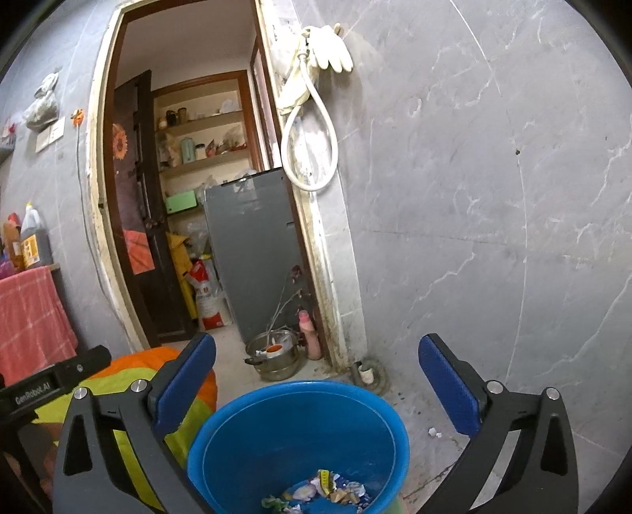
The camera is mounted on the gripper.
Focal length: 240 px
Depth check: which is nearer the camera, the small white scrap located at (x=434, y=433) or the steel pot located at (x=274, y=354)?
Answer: small white scrap
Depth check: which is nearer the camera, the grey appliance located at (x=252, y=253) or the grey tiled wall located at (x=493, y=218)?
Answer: grey tiled wall
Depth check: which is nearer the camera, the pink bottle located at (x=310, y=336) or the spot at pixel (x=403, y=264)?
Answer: spot at pixel (x=403, y=264)
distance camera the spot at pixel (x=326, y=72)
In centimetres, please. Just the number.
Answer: 60.3
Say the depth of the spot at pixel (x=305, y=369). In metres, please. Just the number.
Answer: 0.982
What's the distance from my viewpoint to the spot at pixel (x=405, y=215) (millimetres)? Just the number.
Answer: 527
